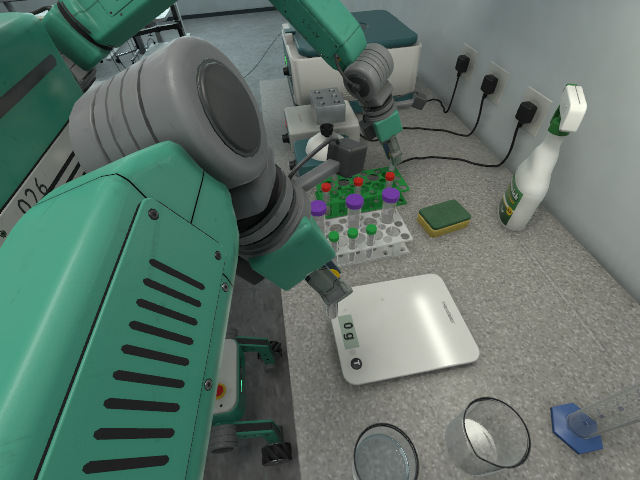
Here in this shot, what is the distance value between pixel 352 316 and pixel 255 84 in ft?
11.75

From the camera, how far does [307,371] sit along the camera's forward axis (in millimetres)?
504

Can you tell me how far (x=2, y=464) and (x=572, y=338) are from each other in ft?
2.21

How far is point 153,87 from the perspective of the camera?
0.13 meters

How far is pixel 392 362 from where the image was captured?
48.9cm

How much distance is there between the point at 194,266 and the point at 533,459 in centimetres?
52.1

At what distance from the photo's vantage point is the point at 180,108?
0.13 metres

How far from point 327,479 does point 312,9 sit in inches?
27.28

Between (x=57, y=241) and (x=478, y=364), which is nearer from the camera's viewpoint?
(x=57, y=241)

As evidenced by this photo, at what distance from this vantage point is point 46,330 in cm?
7.7

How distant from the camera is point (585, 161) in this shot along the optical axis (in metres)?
0.61

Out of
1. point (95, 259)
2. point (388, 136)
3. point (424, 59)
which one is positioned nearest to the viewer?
point (95, 259)

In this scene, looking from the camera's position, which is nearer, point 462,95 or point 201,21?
point 462,95

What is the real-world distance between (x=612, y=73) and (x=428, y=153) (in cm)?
40.3

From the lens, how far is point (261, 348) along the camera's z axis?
121.9 cm

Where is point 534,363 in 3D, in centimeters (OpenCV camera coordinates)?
(33.8, 19.4, 49.5)

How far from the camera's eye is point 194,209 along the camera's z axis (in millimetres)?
131

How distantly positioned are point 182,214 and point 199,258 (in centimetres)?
1.9

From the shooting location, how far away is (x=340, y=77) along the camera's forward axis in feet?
3.12

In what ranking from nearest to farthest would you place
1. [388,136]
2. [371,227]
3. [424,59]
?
[371,227] < [388,136] < [424,59]

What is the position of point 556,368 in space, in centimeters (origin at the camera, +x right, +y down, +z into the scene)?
(36.7, 20.0, 48.9)

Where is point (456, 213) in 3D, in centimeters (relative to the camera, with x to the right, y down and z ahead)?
(29.5, -5.7, 68.0)

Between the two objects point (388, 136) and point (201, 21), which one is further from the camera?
point (201, 21)
